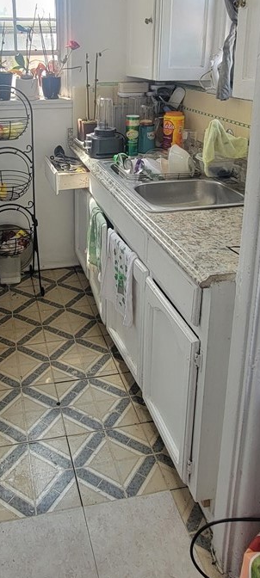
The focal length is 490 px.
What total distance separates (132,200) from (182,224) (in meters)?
0.30

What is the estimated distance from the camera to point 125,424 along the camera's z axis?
2.13m

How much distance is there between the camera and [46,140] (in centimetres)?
284

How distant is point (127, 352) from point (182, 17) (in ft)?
5.04

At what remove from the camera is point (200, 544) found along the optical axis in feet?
5.66

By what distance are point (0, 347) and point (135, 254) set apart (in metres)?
1.03

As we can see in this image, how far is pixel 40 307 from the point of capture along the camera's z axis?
2857 millimetres

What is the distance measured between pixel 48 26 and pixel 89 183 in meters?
1.03

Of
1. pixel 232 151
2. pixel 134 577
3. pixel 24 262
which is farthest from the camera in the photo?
pixel 24 262

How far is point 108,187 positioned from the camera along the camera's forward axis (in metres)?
2.09

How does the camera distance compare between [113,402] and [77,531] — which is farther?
[113,402]

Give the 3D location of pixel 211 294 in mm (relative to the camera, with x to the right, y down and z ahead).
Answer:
(212, 4, 1335)

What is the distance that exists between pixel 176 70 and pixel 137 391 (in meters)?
1.50

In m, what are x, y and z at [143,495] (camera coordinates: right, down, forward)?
(0.04, 0.67, 1.85)

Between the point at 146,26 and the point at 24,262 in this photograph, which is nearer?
the point at 146,26

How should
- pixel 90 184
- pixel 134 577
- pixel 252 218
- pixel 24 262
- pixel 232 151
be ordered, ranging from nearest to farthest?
pixel 252 218
pixel 134 577
pixel 232 151
pixel 90 184
pixel 24 262

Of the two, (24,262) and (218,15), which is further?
(24,262)

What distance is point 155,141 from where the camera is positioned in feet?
8.56

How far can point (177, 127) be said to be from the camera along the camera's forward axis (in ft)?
8.10

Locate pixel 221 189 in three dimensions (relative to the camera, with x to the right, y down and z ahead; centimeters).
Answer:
(39, -43, 208)

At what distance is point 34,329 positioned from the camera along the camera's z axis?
8.76 feet

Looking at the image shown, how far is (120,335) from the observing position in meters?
2.29

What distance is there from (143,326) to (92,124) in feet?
4.33
